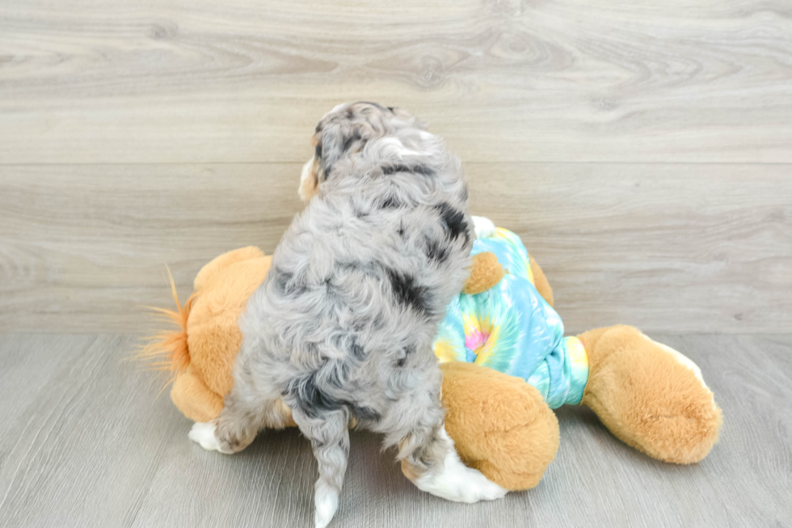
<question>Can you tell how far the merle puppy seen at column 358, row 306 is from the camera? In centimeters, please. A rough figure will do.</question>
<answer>~48 cm.</answer>
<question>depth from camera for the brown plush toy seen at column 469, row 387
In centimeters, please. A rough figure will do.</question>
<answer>~55 cm.</answer>
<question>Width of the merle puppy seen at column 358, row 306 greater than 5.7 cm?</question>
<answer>Yes.</answer>
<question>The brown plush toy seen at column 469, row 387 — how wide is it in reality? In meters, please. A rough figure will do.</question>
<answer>~0.18 m.</answer>
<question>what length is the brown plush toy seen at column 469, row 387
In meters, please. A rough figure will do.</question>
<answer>~0.45 m.</answer>
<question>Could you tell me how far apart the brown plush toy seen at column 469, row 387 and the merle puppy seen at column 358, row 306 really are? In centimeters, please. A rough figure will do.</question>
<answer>~12 cm.</answer>
